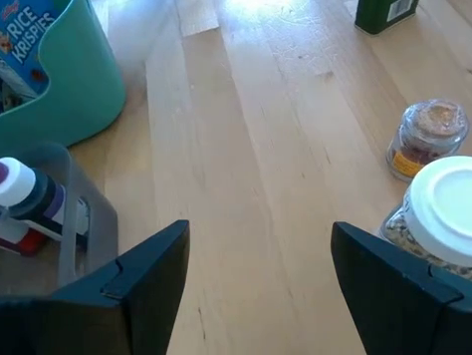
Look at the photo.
- Would a stick that only spans the distance from the camera to the white-capped jar near <466, 211> be long enough to touch the small spice jar near <426, 136> from the camera?
= no
- If a printed copy of the photo were rotated by 180 degrees once, where would the white-capped jar near <466, 211> be, right or left?
= left
- In normalised coordinates running from -1 at the right edge to +1 at the left edge, is the small spice jar near <426, 136>'s horizontal coordinate positive or negative?
= negative
- If the gripper was sweeping rightward in the camera view to line up with the white-capped jar near <466, 211> and stopped now, which describes its error, overshot or stopped short?
= stopped short
- If the small spice jar near <426, 136> and the white-capped jar near <466, 211> were towed in a line straight toward the camera, would the small spice jar near <426, 136> be in front?
= no
